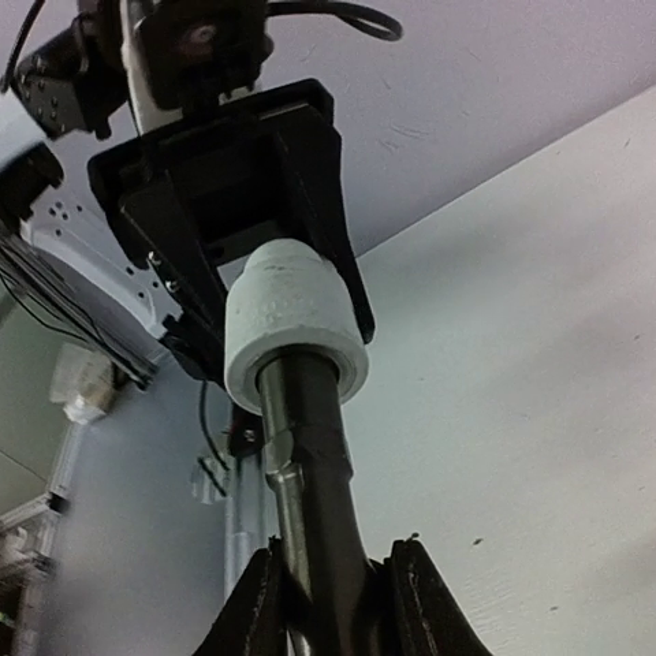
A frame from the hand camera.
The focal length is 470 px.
Prompt: Is the white fitting at (x=287, y=299) right of the gripper or left of it? Reply in plain English.
Response: Confirmed: left.

Prompt: How far forward, along the gripper's axis, is the white fitting at (x=287, y=299) from the tips of the jaws? Reply in plain English.
Response: Estimated 4.8 centimeters.

